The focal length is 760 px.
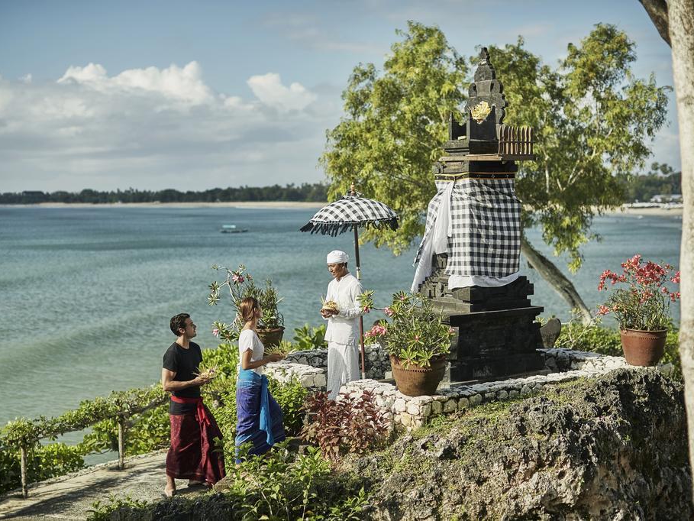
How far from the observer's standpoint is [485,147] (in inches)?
438

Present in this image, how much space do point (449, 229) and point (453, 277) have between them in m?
0.72

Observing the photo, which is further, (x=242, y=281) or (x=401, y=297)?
(x=242, y=281)

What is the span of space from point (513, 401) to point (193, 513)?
4.28 m

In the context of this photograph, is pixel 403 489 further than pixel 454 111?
No

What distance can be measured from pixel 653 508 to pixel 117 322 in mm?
39300

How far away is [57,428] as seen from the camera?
1034 centimetres

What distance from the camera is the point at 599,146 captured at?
2069 centimetres

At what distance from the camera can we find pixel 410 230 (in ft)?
72.7

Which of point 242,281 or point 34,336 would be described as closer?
point 242,281

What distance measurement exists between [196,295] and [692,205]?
175ft

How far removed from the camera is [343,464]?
27.0 feet

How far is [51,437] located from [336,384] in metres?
4.06

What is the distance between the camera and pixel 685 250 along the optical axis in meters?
6.22

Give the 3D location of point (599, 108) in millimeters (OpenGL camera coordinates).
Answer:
(7079, 4266, -21157)

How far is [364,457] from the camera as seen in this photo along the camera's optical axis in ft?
26.3

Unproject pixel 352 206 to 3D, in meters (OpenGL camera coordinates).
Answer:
(0.08, 0.77, -10.78)

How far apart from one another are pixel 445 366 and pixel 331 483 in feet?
7.73

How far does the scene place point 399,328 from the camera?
914cm

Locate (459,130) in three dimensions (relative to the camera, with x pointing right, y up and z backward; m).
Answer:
(1.69, 1.96, -11.39)

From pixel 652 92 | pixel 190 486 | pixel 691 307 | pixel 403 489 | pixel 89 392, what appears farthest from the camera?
pixel 89 392

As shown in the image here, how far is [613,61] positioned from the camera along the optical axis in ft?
67.2

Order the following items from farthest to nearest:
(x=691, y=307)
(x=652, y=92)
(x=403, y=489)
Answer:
(x=652, y=92) → (x=403, y=489) → (x=691, y=307)
